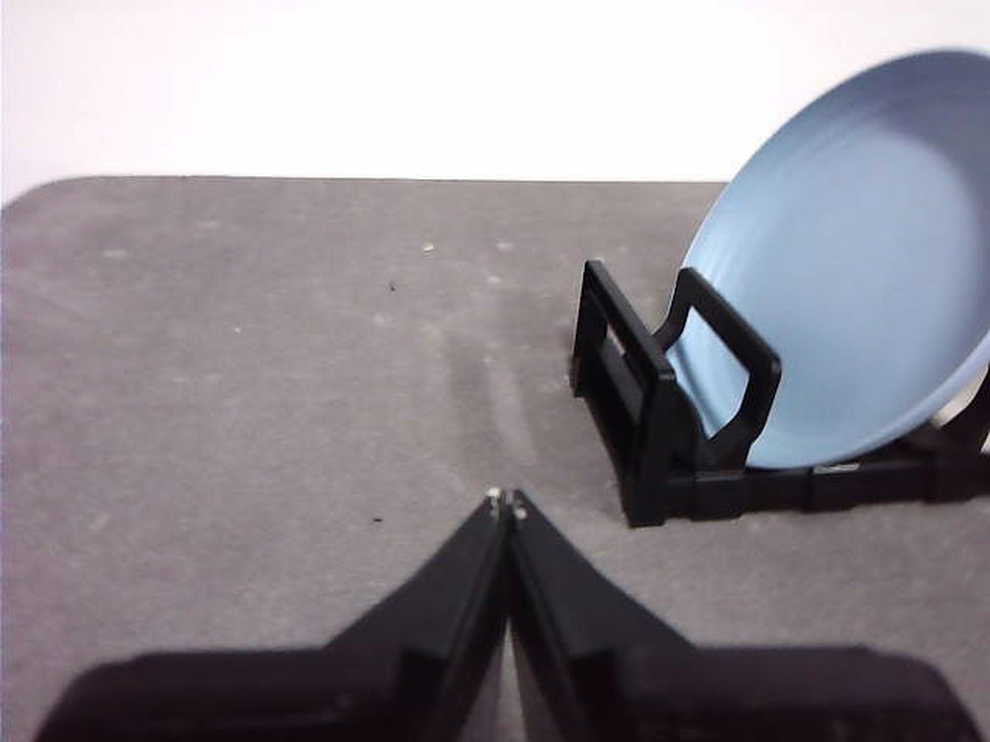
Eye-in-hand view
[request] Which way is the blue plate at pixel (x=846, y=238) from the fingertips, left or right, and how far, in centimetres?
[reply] 16.6 cm to the right
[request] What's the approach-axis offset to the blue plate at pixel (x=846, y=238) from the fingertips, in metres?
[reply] around 0.231 m
